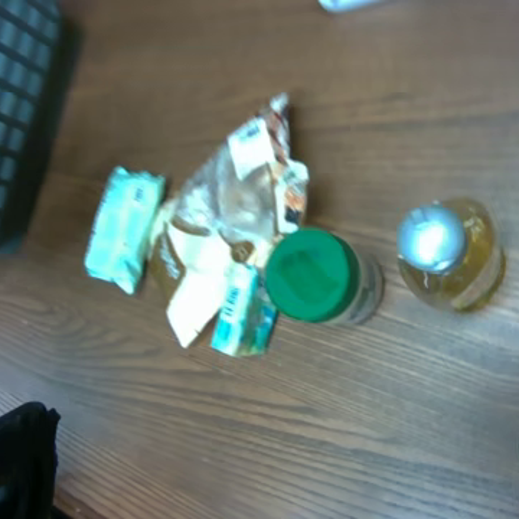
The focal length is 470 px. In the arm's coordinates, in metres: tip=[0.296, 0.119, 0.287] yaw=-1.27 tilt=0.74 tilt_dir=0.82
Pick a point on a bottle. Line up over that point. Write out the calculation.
Bottle: pixel (453, 261)
Spot straight below the gripper: (458, 372)
Error right in the picture: about 0.018 m
Error up in the picture: about 0.056 m
Picture right, in the arm's axes = (cos(yaw), sin(yaw)) = (cos(-1.27), sin(-1.27)) = (0.296, -0.955)
Picture up, in the arm's axes = (-sin(yaw), cos(yaw)) = (0.955, 0.296)
Move = error right * picture right + error up * picture up = 0.018 * (0.296, -0.955) + 0.056 * (0.955, 0.296) = (0.059, -0.001) m
New position = tip + move = (0.296, 0.119) + (0.059, -0.001) = (0.355, 0.118) m
Distance to move = sqrt(0.059^2 + (-0.001)^2) = 0.059 m
Lined up to begin with (within 0.02 m)? 0.059 >= 0.02, so no
